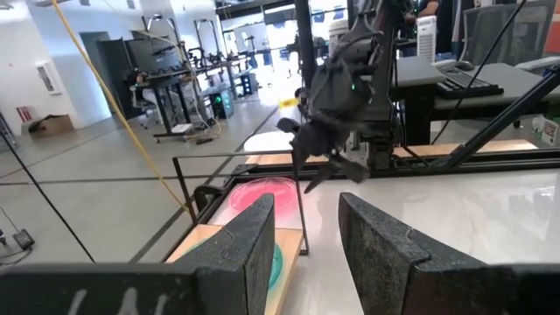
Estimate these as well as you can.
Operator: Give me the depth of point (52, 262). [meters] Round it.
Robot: 1.9
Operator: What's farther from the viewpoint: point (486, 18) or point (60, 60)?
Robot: point (60, 60)
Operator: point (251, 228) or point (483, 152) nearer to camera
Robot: point (251, 228)
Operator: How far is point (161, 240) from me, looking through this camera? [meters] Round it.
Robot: 2.0
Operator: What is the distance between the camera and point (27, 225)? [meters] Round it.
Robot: 2.5
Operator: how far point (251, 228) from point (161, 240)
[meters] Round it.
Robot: 2.2
